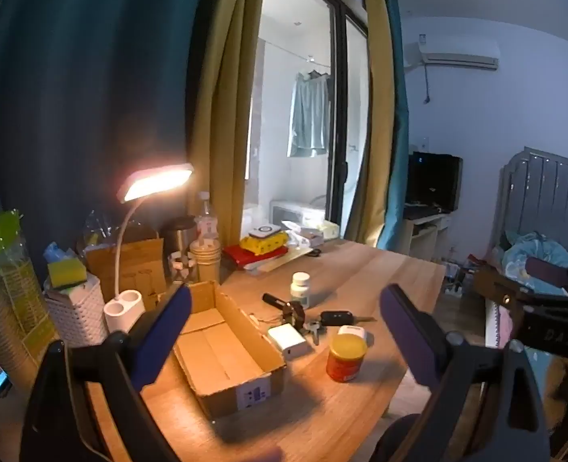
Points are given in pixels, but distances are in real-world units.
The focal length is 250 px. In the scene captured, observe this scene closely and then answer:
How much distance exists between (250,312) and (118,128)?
49.7 cm

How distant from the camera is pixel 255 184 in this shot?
8.569 feet

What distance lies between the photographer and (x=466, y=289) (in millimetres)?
1709

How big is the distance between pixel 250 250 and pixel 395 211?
2.954 feet

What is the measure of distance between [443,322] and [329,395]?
64.18 inches

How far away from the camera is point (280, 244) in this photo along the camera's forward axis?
759 mm

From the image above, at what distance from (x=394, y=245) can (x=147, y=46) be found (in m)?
1.39

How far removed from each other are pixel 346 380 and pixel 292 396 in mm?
87

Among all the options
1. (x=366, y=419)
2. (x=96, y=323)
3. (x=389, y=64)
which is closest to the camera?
(x=366, y=419)

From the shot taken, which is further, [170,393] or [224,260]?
[224,260]

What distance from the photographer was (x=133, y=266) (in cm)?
41.3

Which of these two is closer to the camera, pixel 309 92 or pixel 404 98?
pixel 404 98

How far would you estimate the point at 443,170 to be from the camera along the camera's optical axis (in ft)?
5.43

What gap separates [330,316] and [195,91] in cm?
61.2

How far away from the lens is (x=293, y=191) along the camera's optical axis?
2932 mm

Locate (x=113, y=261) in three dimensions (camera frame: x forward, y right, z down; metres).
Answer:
(0.372, -0.310, 0.059)

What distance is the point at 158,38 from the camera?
1.284 ft

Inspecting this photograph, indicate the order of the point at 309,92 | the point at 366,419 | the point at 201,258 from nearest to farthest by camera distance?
the point at 366,419, the point at 201,258, the point at 309,92

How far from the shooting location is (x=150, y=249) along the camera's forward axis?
1.394 ft

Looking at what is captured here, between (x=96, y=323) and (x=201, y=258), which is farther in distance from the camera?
(x=201, y=258)

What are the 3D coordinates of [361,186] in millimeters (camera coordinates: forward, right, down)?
(1376, 451, -255)

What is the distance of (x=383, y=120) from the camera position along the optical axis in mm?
1212

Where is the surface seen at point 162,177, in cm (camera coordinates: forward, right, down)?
(29.7, -16.3, -7.0)
